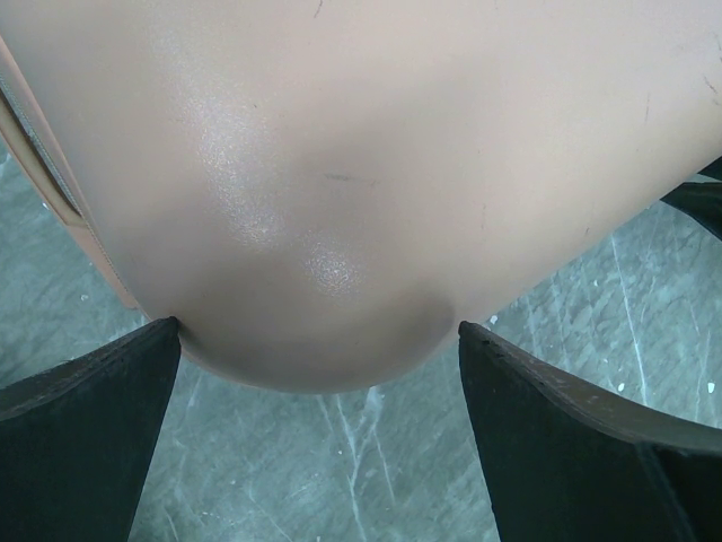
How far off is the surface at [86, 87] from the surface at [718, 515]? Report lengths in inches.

6.1 in.

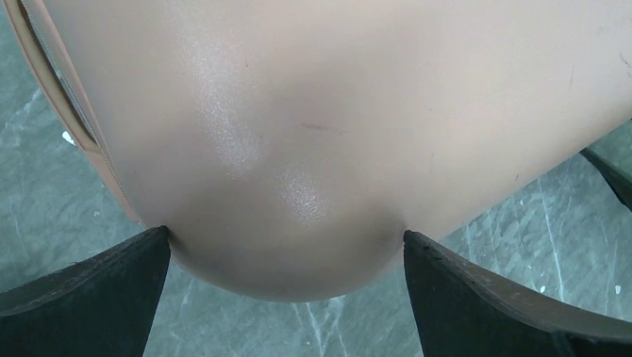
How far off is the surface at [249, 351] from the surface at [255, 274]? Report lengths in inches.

8.8 in.

